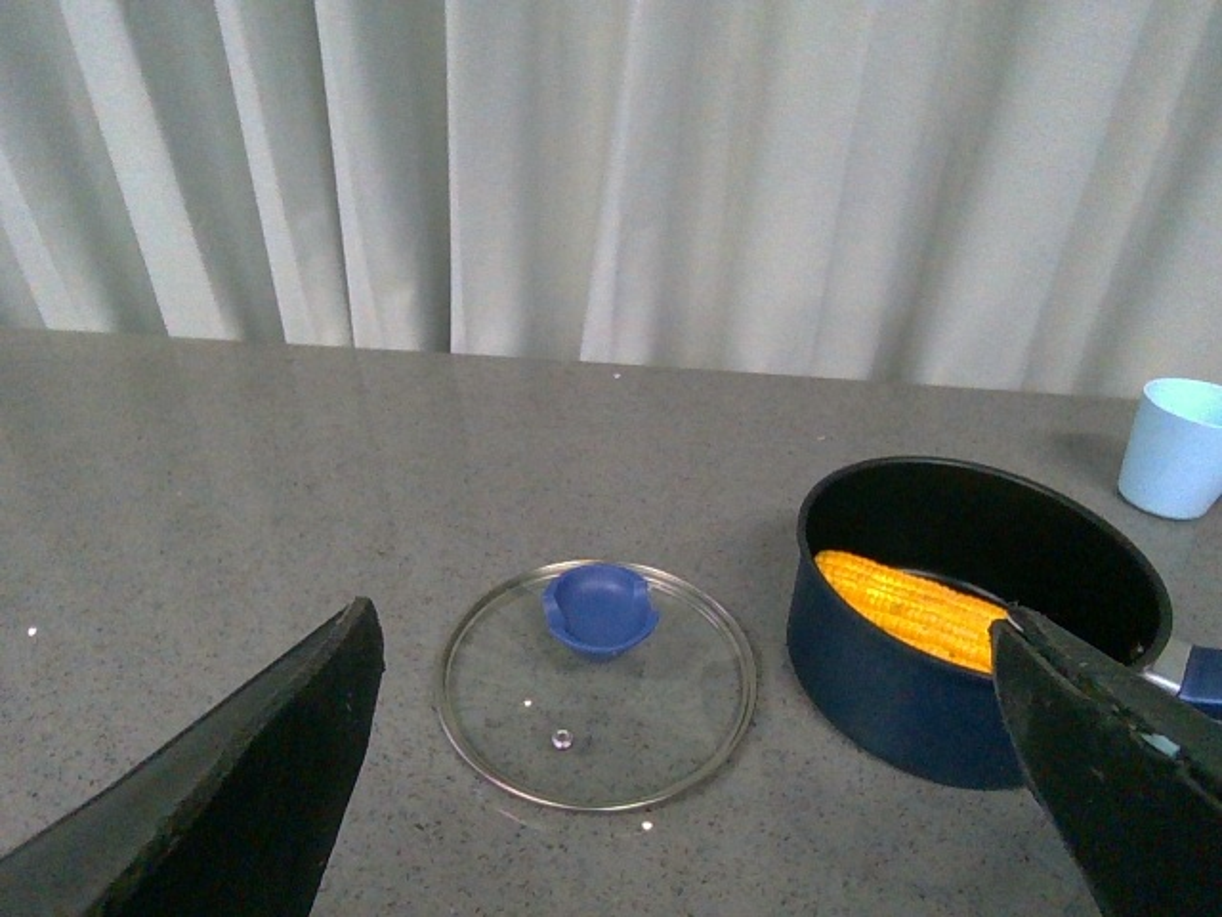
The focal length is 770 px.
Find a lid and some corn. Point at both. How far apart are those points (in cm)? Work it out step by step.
Lid: pixel (566, 726), depth ≈ 38.1 cm
Corn: pixel (923, 612), depth ≈ 38.9 cm
Offset in the image plane ≈ 19.1 cm
Depth offset = 38.9 - 38.1 = 0.8 cm
Distance = √(offset in the image plane² + depth offset²) = √(19.1² + 0.8²) = 19.1 cm
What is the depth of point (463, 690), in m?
0.399
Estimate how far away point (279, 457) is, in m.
0.597
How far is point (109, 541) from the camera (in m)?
0.505
